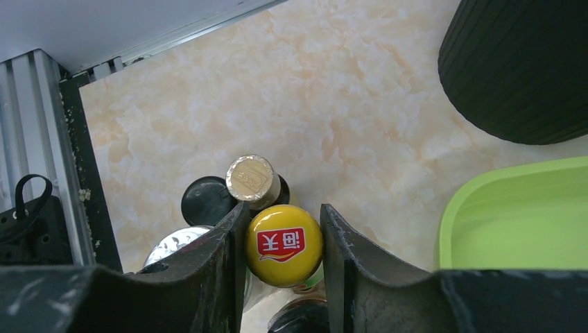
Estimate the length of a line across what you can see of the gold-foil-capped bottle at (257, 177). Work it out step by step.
Actual size: about 2.6 cm
Opposite edges: (236, 199), (270, 165)
Size in the image = sqrt((270 - 236)^2 + (199 - 165)^2) = 48 px
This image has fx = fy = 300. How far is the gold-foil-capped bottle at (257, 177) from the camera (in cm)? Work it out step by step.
Depth = focal length * actual size / size in the image = 300 * 2.6 / 48 = 16.2 cm
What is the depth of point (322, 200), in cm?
31.5
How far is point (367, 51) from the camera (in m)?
0.36
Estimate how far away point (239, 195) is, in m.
0.17
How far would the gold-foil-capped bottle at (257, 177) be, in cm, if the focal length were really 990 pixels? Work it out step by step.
Depth = focal length * actual size / size in the image = 990 * 2.6 / 48 = 53.6 cm
